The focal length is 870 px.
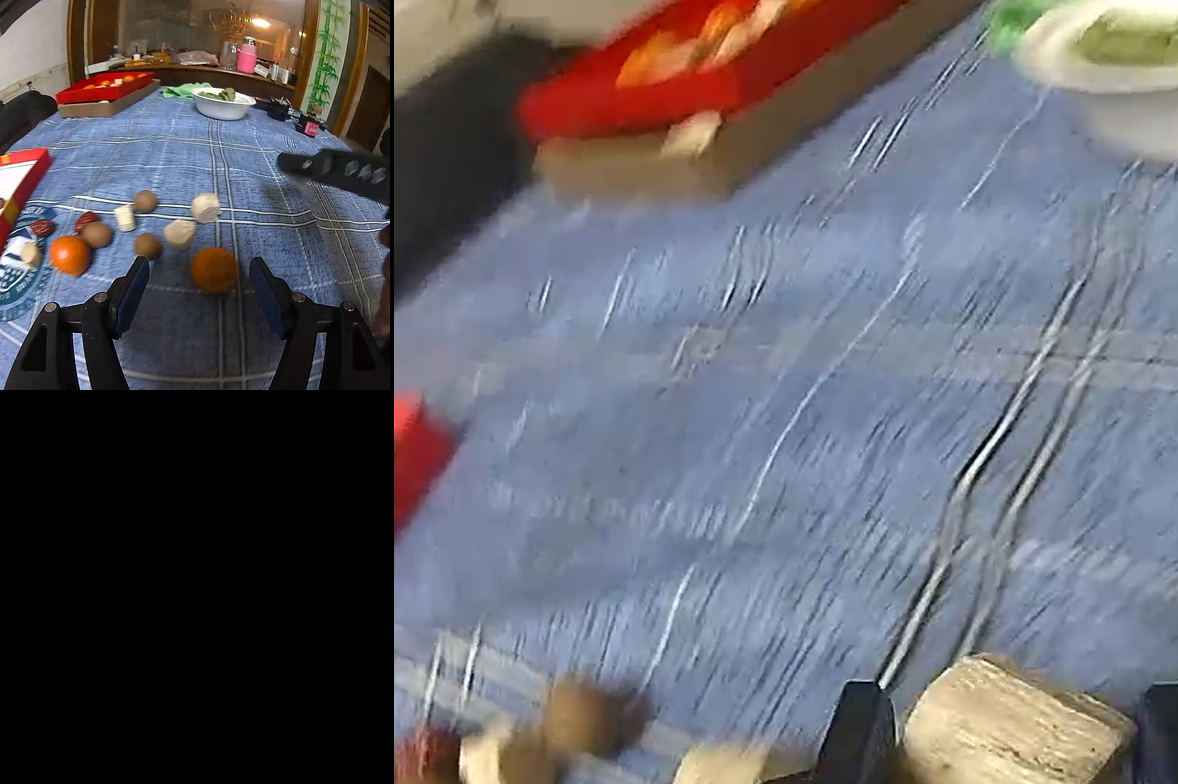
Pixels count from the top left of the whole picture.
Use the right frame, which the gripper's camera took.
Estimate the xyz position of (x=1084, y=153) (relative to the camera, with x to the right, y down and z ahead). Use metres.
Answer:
(0.123, -0.105, 0.346)

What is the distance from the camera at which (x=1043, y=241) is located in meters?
0.304

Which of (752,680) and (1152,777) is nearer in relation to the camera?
(1152,777)

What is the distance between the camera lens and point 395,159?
4.110ft

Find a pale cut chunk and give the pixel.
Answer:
(1021, 777)

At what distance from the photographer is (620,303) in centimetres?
41.9

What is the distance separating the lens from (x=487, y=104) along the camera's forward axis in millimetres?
1311

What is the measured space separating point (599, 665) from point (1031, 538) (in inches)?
5.00

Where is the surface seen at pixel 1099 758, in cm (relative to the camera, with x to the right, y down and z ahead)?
(3.9, 4.7, 9.7)

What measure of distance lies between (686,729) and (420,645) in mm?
136

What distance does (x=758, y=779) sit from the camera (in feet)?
0.522

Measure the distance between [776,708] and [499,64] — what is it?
1365mm

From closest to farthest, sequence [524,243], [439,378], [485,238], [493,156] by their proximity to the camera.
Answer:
1. [439,378]
2. [524,243]
3. [485,238]
4. [493,156]

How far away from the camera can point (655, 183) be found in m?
0.507

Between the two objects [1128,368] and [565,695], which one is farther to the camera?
[1128,368]

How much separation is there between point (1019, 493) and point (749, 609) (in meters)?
0.078

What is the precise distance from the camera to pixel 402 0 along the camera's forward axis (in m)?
1.361

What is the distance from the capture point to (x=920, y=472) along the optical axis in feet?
0.781
